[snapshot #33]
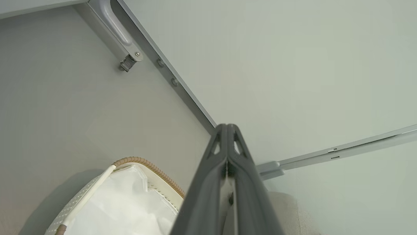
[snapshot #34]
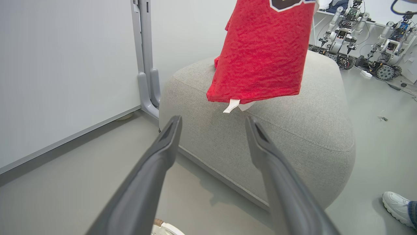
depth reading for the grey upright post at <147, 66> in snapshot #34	720mm
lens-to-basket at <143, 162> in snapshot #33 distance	435mm
